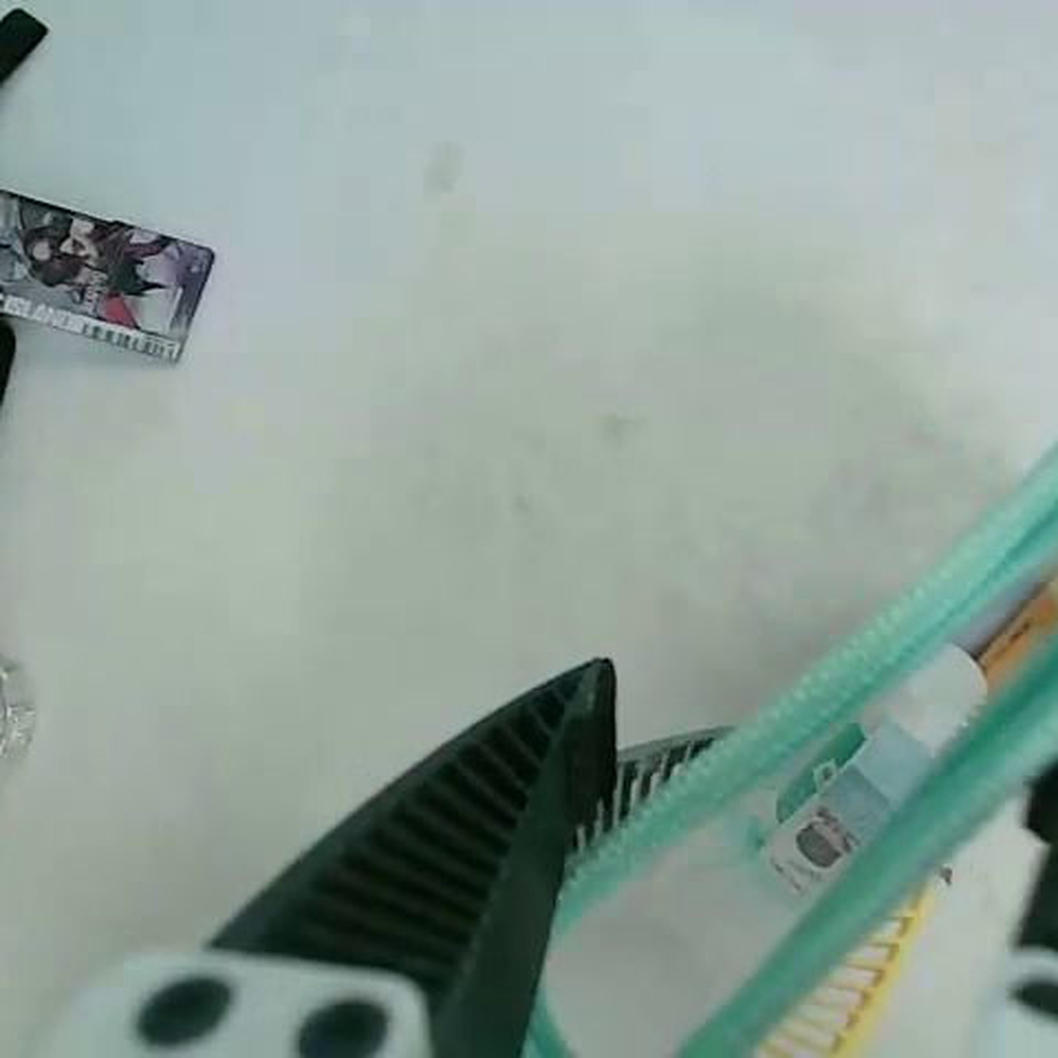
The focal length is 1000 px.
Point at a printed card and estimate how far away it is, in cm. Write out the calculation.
Location: (87, 270)
Edge pixels: (57, 327), (90, 217)
Size in the image = sqrt((90 - 57)^2 + (327 - 217)^2) = 115 px
Physical size ≈ 3.9 cm
Distance from the camera = focal length * physical size / size in the image = 1000 * 3.9 / 115 = 33.9 cm
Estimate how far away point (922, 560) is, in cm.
31.5
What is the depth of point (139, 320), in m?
0.35
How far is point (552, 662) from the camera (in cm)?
35.0
